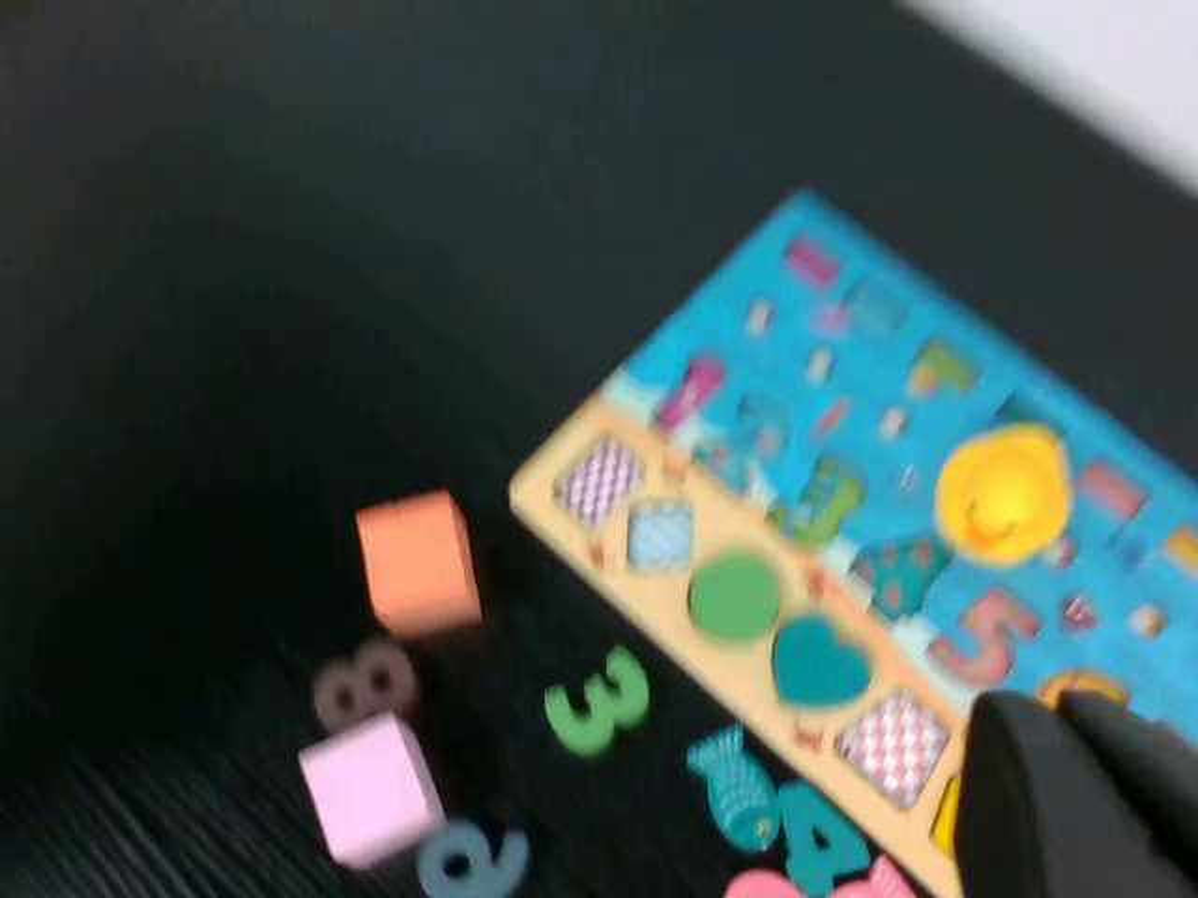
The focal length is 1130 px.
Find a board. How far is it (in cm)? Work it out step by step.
Position in the image: (824, 318)
Edge pixels: (747, 726), (1058, 382)
Size in pixels = sqrt((1058 - 747)^2 + (726 - 382)^2) = 464 px
Physical size: about 19.8 cm
Depth = focal length * physical size / size in pixels = 1130 * 19.8 / 464 = 48.2 cm
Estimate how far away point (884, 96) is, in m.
0.538
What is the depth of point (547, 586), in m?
0.461
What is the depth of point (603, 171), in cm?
53.3
